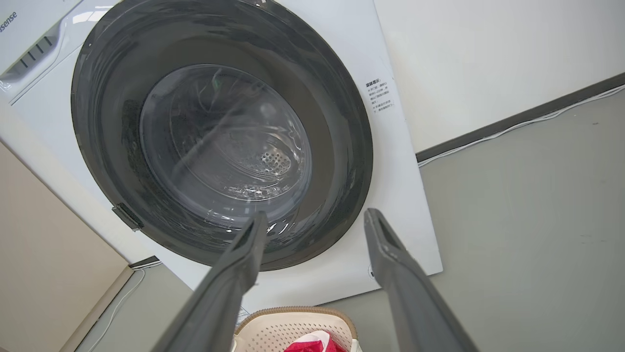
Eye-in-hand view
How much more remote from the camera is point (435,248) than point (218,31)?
21.1 cm
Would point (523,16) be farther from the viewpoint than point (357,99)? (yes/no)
yes
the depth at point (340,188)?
40.1 cm
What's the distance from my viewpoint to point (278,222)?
46.1 cm
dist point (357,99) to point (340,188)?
14.4 cm
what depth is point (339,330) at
46.2 cm
